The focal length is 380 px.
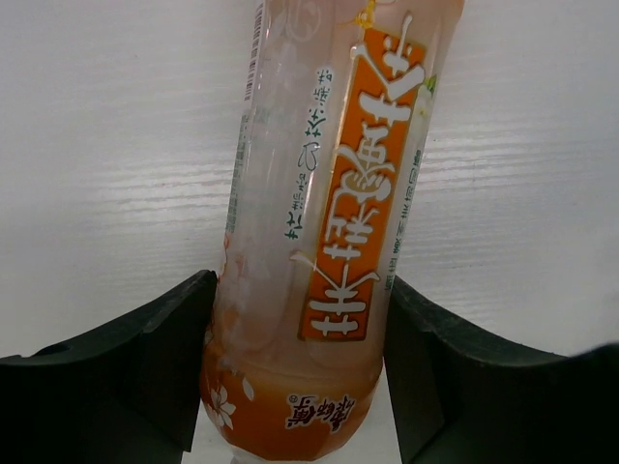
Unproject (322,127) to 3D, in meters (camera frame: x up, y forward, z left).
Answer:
(0.028, 0.096, -0.003)

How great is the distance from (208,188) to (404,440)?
116mm

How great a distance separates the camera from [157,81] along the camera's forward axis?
0.501ft

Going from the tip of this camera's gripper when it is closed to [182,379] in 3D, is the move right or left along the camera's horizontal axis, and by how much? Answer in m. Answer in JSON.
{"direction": "left", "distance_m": 0.032}

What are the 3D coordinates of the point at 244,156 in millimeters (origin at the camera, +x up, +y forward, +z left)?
(23, 108, 19)

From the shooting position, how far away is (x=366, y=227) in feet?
0.34

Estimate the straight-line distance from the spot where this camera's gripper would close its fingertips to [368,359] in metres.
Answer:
0.05

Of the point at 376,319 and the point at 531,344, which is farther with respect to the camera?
the point at 531,344

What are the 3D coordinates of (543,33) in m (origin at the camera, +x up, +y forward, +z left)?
(0.084, 0.154, -0.095)

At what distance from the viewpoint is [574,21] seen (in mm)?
154

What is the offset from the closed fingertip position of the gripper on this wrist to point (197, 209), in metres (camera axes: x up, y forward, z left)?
(0.028, 0.008, 0.042)

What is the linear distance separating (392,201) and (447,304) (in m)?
0.08

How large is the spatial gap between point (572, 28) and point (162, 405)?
203mm

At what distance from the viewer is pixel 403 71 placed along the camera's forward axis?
9.7 cm

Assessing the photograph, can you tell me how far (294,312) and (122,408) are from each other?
0.147 feet

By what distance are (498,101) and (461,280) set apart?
0.08m

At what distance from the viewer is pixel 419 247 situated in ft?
0.53

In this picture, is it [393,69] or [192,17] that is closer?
[393,69]

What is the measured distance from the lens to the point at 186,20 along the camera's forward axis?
151 mm

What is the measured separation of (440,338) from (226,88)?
0.415 ft

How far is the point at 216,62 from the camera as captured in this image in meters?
0.15

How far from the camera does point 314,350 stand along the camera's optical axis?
0.10 meters

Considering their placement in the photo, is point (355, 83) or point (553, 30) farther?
point (553, 30)

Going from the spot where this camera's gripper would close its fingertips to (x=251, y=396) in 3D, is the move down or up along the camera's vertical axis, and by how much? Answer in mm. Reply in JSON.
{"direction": "down", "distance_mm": 28}

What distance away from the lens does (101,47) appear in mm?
151
